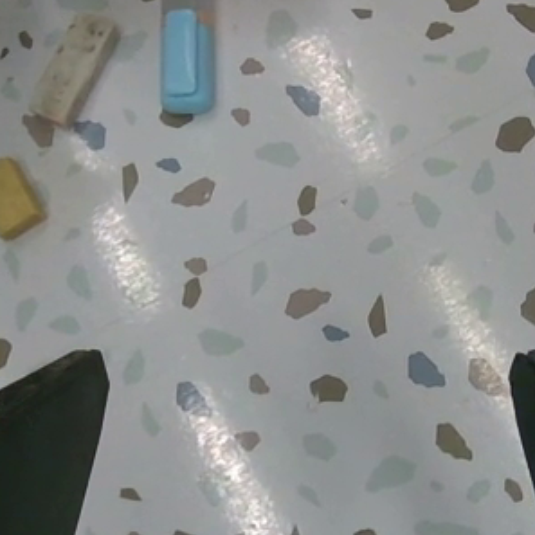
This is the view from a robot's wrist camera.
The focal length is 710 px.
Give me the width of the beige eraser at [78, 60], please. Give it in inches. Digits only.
0.9

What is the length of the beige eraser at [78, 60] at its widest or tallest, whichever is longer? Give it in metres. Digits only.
0.054

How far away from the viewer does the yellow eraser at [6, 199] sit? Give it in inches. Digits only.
12.7

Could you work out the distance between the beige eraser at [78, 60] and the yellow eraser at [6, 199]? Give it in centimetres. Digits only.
7.3

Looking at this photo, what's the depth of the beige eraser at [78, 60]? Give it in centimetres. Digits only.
33.0

